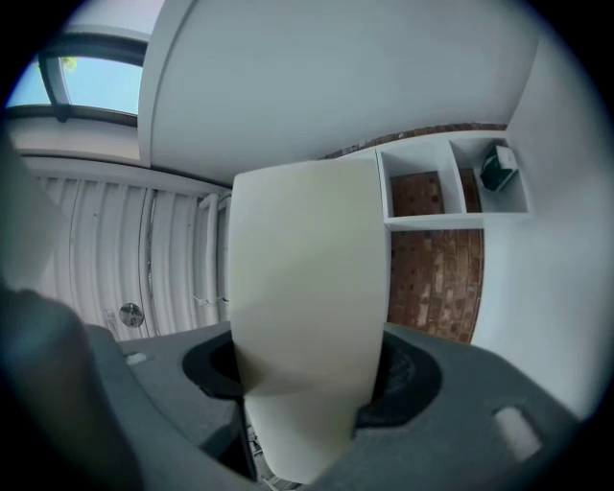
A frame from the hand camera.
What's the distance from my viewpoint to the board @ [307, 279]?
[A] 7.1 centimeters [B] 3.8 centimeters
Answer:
A
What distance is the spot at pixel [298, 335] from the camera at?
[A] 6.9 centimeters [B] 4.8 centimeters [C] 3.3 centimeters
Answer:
A
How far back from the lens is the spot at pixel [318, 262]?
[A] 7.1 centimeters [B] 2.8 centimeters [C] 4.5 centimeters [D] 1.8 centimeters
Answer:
A
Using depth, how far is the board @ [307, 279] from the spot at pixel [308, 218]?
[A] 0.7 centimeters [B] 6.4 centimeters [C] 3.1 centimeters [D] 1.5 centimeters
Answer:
C
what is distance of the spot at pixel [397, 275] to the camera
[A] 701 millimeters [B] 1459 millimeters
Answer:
A
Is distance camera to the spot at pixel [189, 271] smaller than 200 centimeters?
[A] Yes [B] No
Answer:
A
